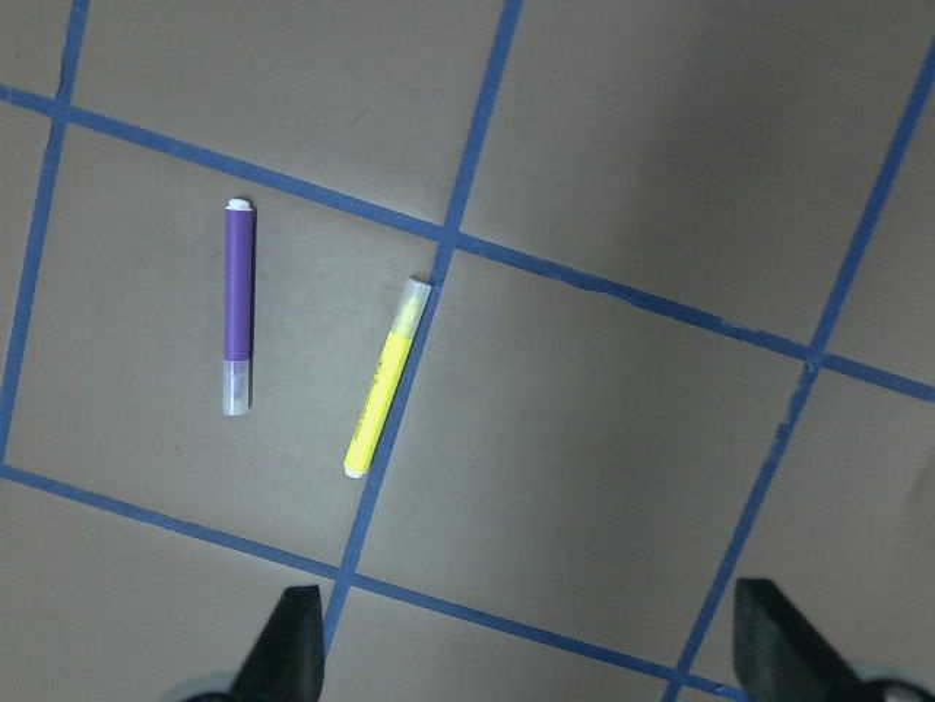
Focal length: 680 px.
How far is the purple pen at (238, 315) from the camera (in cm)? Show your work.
Physical size ~ 13.4 cm
Edge pixels: (238, 414), (240, 199)
Size in pixels = sqrt((240 - 238)**2 + (414 - 199)**2) = 215 px
Distance from the camera = focal length * physical size / size in pixels = 680 * 13.4 / 215 = 42.4 cm
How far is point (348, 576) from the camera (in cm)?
46.1
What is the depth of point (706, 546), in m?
0.453
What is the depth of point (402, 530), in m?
0.454
